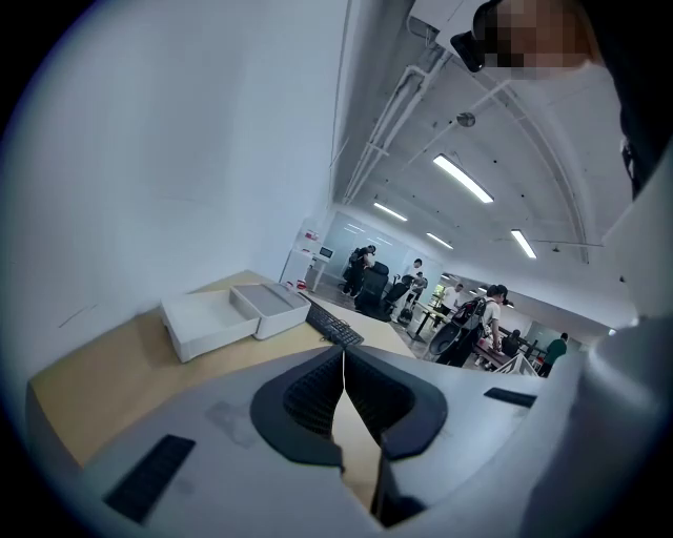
Please report the distance between the lens and the spot at x=357, y=141. Roughly is fine.
Answer: ~2.8 metres
From where the camera is, is the spot at x=339, y=198 the more distant one compared to the spot at x=464, y=358?
Answer: yes
What distance is the spot at x=317, y=307 from the camera at? Roughly is fine.
Answer: ~0.8 metres
